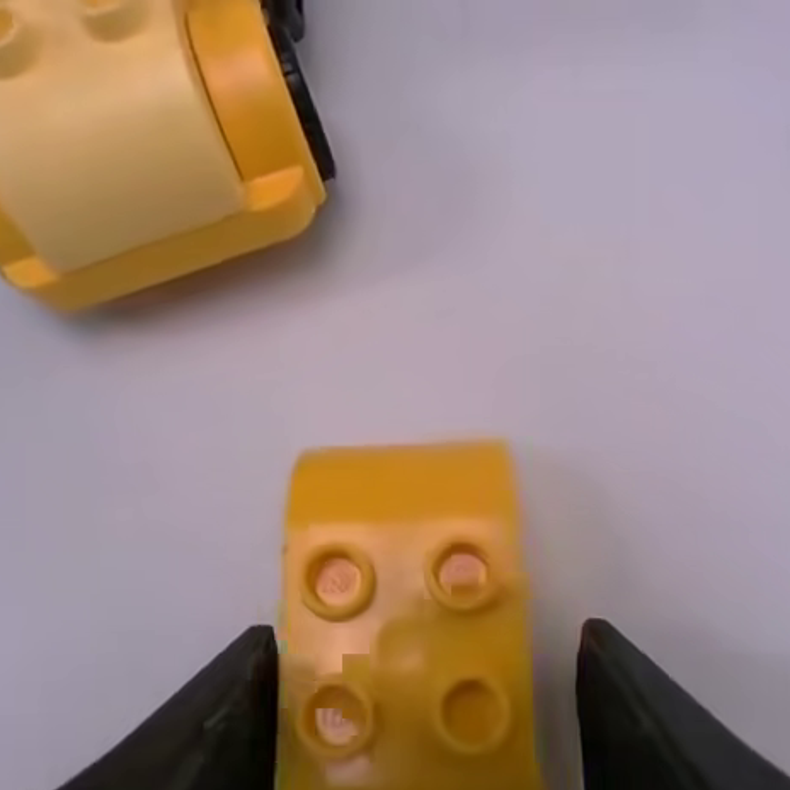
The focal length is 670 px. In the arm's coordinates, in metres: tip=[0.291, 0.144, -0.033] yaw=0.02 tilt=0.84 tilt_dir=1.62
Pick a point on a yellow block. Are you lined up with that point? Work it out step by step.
Yellow block: pixel (402, 663)
Going straight down, the gripper lands at: (430, 661)
Offset right in the image ≈ -0.003 m
Offset up in the image ≈ -0.001 m
Image right, in the arm's axes = (cos(yaw), sin(yaw)) = (cos(0.02), sin(0.02)) = (1.000, 0.020)
Image up, in the arm's axes = (-sin(yaw), cos(yaw)) = (-0.020, 1.000)
Move = offset right × image right + offset up × image up = -0.003 × (1.000, 0.020) + (-0.001) × (-0.020, 1.000) = (-0.003, -0.001) m
New position = tip + move = (0.291, 0.144) + (-0.003, -0.001) = (0.288, 0.143) m
Length of the move = √((-0.003)² + (-0.001)²) = 0.003 m
Lined up (within 0.02 m)? 0.003 < 0.02, so yes
